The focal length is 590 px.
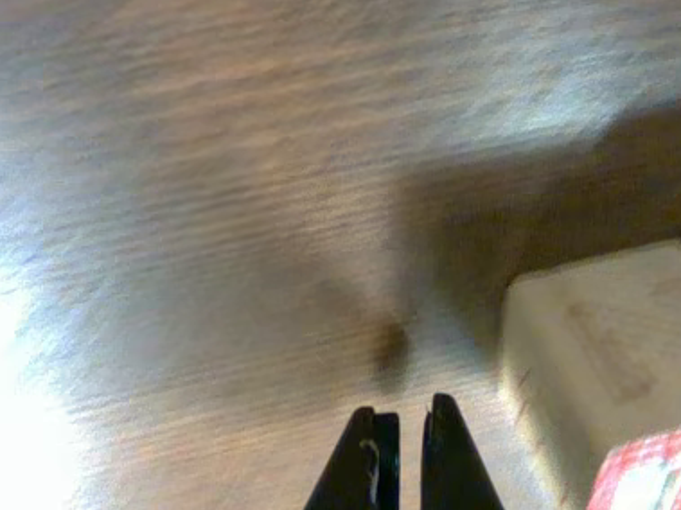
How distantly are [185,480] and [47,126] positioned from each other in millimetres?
71

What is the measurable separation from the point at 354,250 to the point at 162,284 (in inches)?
1.02

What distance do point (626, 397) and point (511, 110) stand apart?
3.8 cm

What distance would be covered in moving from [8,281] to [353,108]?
0.157 feet

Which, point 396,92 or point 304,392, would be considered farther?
point 304,392

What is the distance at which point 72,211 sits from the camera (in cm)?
7.1

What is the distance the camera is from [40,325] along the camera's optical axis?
0.081 m

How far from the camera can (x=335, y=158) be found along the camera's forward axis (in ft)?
0.234

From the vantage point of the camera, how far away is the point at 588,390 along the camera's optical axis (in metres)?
0.072

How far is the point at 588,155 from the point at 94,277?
67mm

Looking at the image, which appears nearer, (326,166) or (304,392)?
(326,166)

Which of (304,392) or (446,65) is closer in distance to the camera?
(446,65)

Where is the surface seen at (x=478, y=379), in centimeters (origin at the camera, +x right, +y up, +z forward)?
(2.5, -2.2, 10.4)

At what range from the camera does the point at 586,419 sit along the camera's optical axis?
0.070 meters

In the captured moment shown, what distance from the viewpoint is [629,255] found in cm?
8.7

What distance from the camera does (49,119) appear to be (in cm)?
6.4

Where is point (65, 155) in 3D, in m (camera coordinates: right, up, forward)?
(-0.030, 0.011, 0.066)

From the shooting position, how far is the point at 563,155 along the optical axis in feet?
0.248

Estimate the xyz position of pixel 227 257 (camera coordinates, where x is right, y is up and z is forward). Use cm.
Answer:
(-1.5, 0.0, 7.8)

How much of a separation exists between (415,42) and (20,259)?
5.4 centimetres

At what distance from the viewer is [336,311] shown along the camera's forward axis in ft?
0.288
